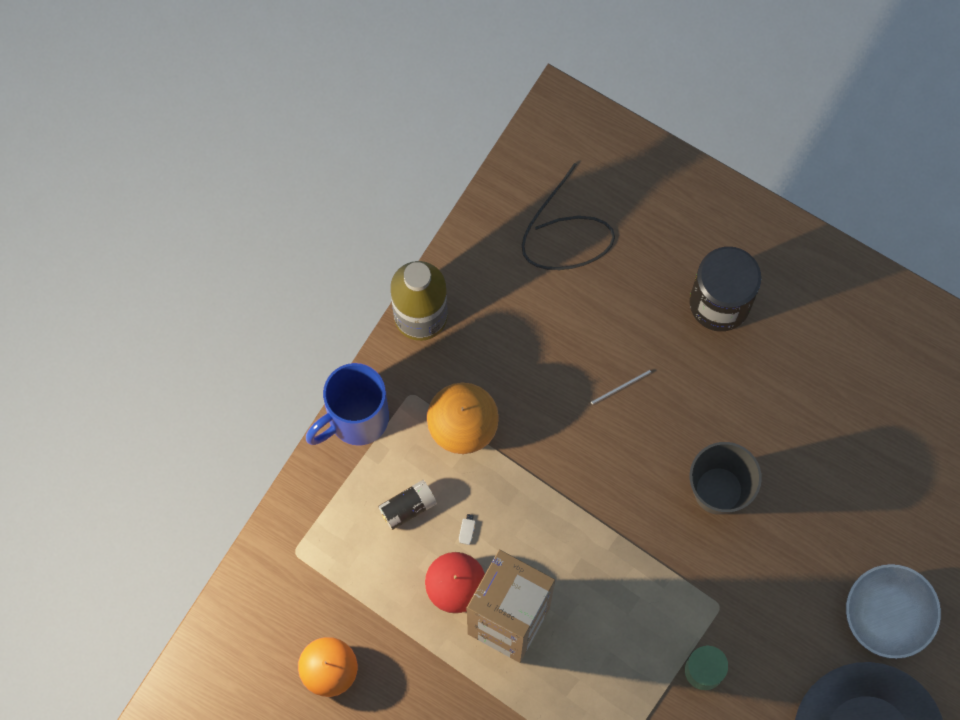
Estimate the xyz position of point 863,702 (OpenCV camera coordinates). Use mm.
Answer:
(439, 392, 2555)

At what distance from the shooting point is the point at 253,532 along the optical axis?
8.567 ft

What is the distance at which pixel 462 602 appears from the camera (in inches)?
99.73

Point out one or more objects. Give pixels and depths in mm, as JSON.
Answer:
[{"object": "can", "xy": [725, 288], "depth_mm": 2575}, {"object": "bottle", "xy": [419, 300], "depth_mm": 2550}]

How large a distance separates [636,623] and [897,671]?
11.91 inches

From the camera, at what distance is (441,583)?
253.1 cm

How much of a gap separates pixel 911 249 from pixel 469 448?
40.81 inches

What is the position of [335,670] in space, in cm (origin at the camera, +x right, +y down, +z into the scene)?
(-16.3, 34.9, 250.9)

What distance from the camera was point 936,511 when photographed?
8.589 ft

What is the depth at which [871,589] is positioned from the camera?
2.59 m

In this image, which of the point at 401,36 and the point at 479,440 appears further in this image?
the point at 401,36

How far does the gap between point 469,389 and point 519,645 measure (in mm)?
318

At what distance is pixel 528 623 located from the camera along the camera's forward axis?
7.810 feet

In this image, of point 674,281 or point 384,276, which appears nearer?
point 674,281

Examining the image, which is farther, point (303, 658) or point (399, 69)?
point (399, 69)

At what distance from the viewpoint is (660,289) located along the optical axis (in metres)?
2.69

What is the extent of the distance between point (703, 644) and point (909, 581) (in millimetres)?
250

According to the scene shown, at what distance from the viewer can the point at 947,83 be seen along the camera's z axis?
340.8 cm
